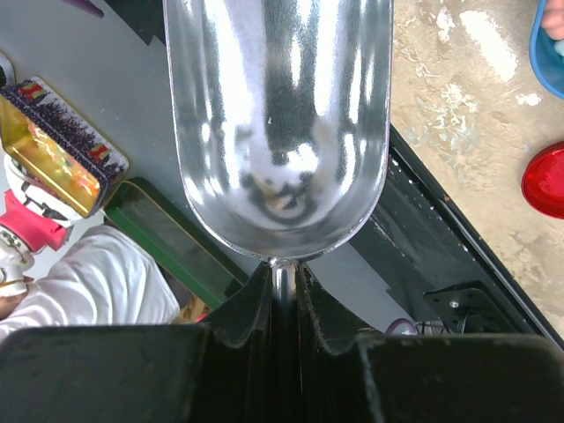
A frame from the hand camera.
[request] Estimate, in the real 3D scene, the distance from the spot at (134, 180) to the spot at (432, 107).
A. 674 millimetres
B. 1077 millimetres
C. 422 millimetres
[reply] C. 422 millimetres
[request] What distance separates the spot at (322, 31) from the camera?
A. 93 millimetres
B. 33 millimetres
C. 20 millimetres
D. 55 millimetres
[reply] A. 93 millimetres
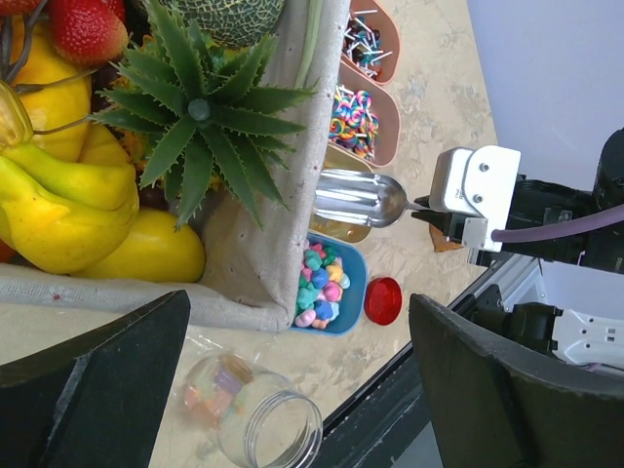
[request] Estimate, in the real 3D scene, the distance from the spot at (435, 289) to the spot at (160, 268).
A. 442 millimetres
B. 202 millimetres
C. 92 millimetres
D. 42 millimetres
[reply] A. 442 millimetres
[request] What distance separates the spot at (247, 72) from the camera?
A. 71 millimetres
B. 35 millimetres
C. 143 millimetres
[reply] C. 143 millimetres
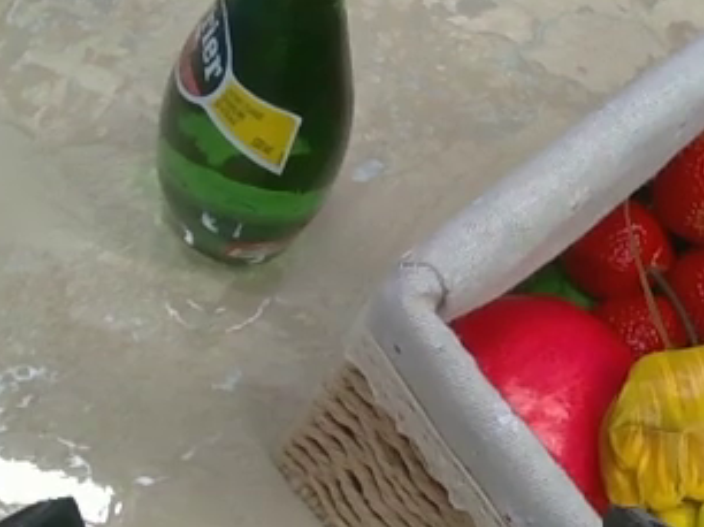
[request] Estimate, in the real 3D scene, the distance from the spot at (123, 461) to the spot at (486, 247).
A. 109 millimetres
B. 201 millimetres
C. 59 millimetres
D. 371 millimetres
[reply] B. 201 millimetres
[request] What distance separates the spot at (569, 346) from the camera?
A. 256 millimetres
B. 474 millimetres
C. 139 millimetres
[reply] A. 256 millimetres
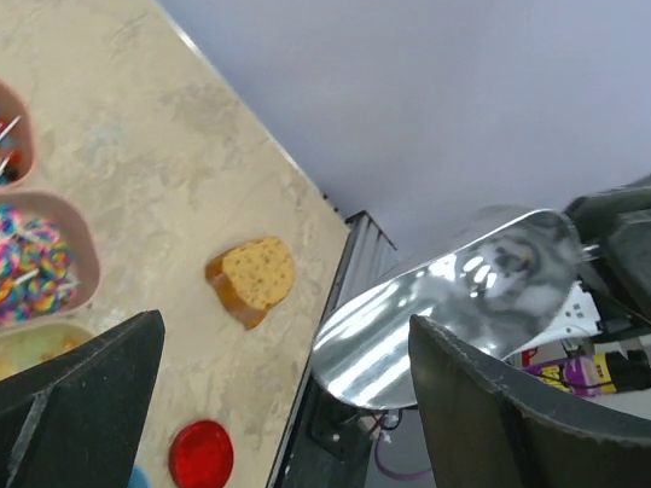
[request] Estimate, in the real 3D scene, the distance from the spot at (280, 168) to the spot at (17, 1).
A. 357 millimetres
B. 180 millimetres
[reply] A. 357 millimetres
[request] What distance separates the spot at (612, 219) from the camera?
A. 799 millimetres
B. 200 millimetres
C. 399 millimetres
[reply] B. 200 millimetres
